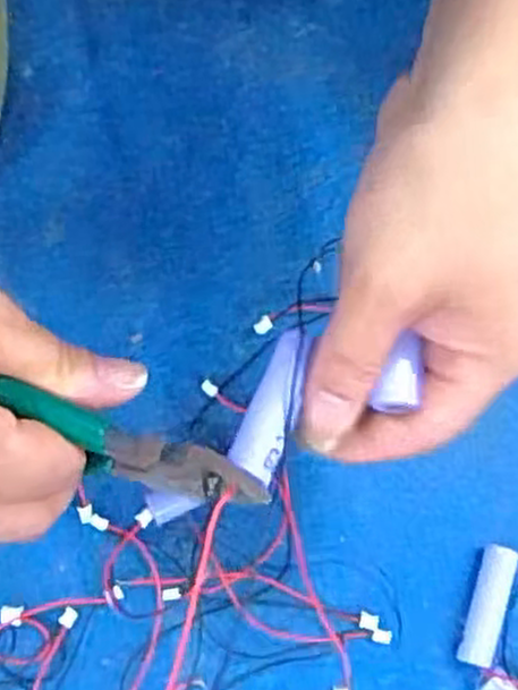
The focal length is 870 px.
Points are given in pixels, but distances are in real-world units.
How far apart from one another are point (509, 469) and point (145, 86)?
0.253 metres

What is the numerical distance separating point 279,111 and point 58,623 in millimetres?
259

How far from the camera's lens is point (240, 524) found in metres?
0.365

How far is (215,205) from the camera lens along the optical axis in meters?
0.416

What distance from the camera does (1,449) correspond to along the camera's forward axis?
217 millimetres

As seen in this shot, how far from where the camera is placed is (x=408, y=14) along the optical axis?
439mm

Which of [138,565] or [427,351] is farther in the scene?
[138,565]

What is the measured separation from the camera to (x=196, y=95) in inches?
17.19

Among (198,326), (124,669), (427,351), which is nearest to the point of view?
(427,351)

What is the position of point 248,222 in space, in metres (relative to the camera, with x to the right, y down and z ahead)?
(-0.005, -0.057, 0.412)

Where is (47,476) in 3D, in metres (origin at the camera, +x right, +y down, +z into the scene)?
(-0.057, 0.035, 0.230)

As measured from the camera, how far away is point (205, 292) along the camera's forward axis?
0.403 m

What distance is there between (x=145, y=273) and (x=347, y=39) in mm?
155

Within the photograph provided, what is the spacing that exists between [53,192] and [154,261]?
6.0 centimetres

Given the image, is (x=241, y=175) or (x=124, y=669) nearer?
(x=124, y=669)

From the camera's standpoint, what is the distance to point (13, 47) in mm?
433

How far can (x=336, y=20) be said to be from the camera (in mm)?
443

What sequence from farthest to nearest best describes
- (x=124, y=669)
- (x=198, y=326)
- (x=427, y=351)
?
(x=198, y=326)
(x=124, y=669)
(x=427, y=351)

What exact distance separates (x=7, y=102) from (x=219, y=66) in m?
0.106

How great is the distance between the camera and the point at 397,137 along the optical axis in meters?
0.234

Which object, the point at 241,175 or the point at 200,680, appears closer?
the point at 200,680

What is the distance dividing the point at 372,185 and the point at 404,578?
0.198 metres

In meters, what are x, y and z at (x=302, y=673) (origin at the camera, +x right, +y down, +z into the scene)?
(0.017, 0.134, 0.350)
